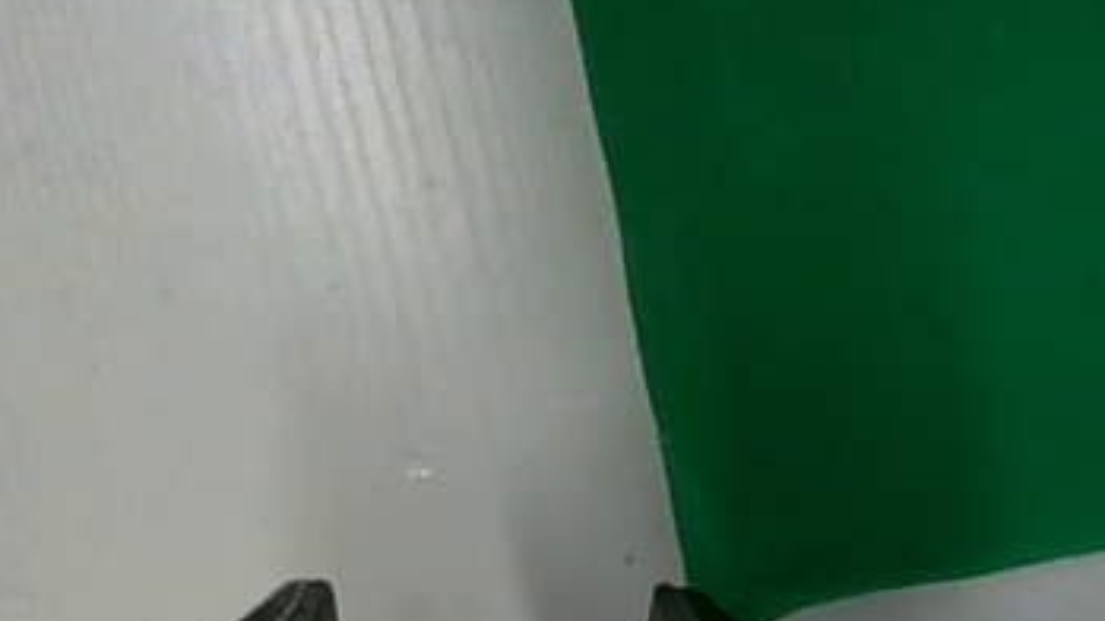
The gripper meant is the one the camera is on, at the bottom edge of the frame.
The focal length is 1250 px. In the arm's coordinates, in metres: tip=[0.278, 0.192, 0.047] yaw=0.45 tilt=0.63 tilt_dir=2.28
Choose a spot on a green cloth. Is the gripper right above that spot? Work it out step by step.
Green cloth: pixel (1049, 26)
Where the gripper would land: (543, 503)
Offset right in the image ≈ 0.066 m
Offset up in the image ≈ 0.067 m
Image right, in the arm's axes = (cos(yaw), sin(yaw)) = (cos(0.45), sin(0.45)) = (0.900, 0.435)
Image up, in the arm's axes = (-sin(yaw), cos(yaw)) = (-0.435, 0.900)
Move = offset right * image right + offset up * image up = 0.066 * (0.900, 0.435) + 0.067 * (-0.435, 0.900) = (0.030, 0.089) m
New position = tip + move = (0.278, 0.192) + (0.030, 0.089) = (0.308, 0.281) m
Distance to move = sqrt(0.030^2 + 0.089^2) = 0.094 m
Lined up (within 0.02 m)? 0.094 >= 0.02, so no
